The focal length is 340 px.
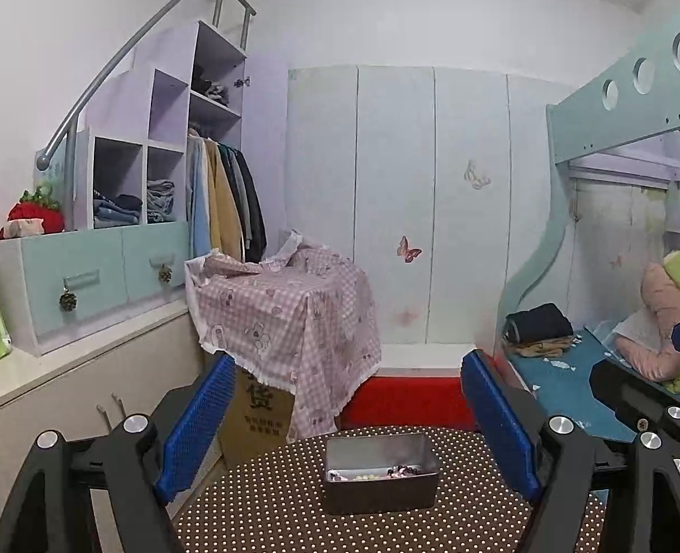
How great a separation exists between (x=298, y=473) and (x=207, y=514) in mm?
156

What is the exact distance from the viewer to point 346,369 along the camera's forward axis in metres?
1.380

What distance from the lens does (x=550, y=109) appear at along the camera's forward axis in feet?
4.607

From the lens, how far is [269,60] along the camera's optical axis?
1.588 m

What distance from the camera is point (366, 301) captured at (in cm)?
161.6

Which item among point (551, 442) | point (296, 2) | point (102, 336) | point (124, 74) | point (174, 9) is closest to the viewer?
point (551, 442)

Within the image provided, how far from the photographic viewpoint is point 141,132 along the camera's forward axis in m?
0.982

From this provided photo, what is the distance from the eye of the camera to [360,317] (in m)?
1.529

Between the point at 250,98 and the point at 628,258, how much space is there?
91.13 inches

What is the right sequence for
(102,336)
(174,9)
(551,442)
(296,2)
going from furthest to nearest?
(296,2), (174,9), (102,336), (551,442)

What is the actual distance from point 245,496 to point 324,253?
4.240 feet

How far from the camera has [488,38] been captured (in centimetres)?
143.7

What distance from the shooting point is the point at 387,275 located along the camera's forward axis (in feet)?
5.824

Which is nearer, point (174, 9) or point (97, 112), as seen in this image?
point (97, 112)

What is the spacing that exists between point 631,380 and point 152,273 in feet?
4.072

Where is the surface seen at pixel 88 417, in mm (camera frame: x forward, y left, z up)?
(648, 637, -360)

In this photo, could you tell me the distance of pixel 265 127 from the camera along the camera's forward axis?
1.658 metres

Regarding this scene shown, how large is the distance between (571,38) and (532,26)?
0.264 meters

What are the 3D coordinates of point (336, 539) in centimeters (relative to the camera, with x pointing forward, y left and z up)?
(33.4, 0.8, -32.3)

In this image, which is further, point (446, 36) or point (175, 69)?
point (446, 36)

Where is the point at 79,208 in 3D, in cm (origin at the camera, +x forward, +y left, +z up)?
(77.8, 75.8, 18.7)

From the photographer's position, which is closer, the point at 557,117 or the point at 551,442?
the point at 551,442

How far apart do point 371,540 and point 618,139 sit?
4.419ft
